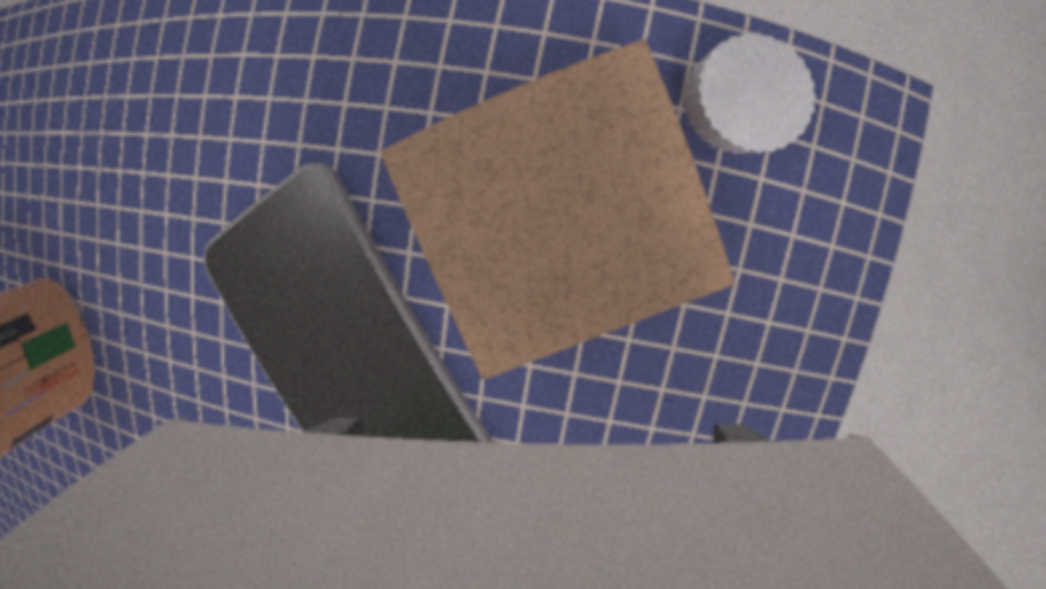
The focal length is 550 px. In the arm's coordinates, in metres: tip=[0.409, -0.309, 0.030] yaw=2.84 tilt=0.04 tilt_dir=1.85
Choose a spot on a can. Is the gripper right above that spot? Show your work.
Can: at (15, 370)
Where the gripper would land: (550, 337)
Gap right in the image ~ -0.244 m
Gap up in the image ~ 0.004 m
Image right, in the arm's axes = (cos(yaw), sin(yaw)) = (cos(2.84), sin(2.84)) = (-0.955, 0.297)
Image up, in the arm's axes = (-sin(yaw), cos(yaw)) = (-0.297, -0.955)
Move = gap right * image right + gap up * image up = -0.244 * (-0.955, 0.297) + 0.004 * (-0.297, -0.955) = (0.232, -0.076) m
Target = tip + move = (0.409, -0.309) + (0.232, -0.076) = (0.641, -0.385) m
Length of the move = sqrt(0.232**2 + (-0.076)**2) = 0.244 m
Lined up (within 0.02 m)? 0.244 >= 0.02, so no
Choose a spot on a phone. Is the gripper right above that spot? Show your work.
Phone: at (333, 315)
Where the gripper would land: (550, 337)
Gap right in the image ~ -0.083 m
Gap up in the image ~ 0.012 m
Image right, in the arm's axes = (cos(yaw), sin(yaw)) = (cos(2.84), sin(2.84)) = (-0.955, 0.297)
Image up, in the arm's axes = (-sin(yaw), cos(yaw)) = (-0.297, -0.955)
Move = gap right * image right + gap up * image up = -0.083 * (-0.955, 0.297) + 0.012 * (-0.297, -0.955) = (0.076, -0.036) m
Target = tip + move = (0.409, -0.309) + (0.076, -0.036) = (0.485, -0.345) m
Length of the move = sqrt(0.076**2 + (-0.036)**2) = 0.084 m
Lined up (within 0.02 m)? 0.084 >= 0.02, so no
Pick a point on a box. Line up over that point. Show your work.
Box: at (561, 210)
Where the gripper would land: (550, 337)
Gap right in the image ~ 0.006 m
Gap up in the image ~ 0.050 m
Image right, in the arm's axes = (cos(yaw), sin(yaw)) = (cos(2.84), sin(2.84)) = (-0.955, 0.297)
Image up, in the arm's axes = (-sin(yaw), cos(yaw)) = (-0.297, -0.955)
Move = gap right * image right + gap up * image up = 0.006 * (-0.955, 0.297) + 0.050 * (-0.297, -0.955) = (-0.021, -0.046) m
Target = tip + move = (0.409, -0.309) + (-0.021, -0.046) = (0.388, -0.355) m
Length of the move = sqrt((-0.021)**2 + (-0.046)**2) = 0.051 m
Already lined up (within 0.02 m)? 0.051 >= 0.02, so no
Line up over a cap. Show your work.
Cap: at (750, 95)
Where the gripper would land: (550, 337)
Gap right in the image ~ 0.064 m
Gap up in the image ~ 0.086 m
Image right, in the arm's axes = (cos(yaw), sin(yaw)) = (cos(2.84), sin(2.84)) = (-0.955, 0.297)
Image up, in the arm's axes = (-sin(yaw), cos(yaw)) = (-0.297, -0.955)
Move = gap right * image right + gap up * image up = 0.064 * (-0.955, 0.297) + 0.086 * (-0.297, -0.955) = (-0.087, -0.063) m
Target = tip + move = (0.409, -0.309) + (-0.087, -0.063) = (0.322, -0.372) m
Length of the move = sqrt((-0.087)**2 + (-0.063)**2) = 0.107 m
Already lined up (within 0.02 m)? 0.107 >= 0.02, so no
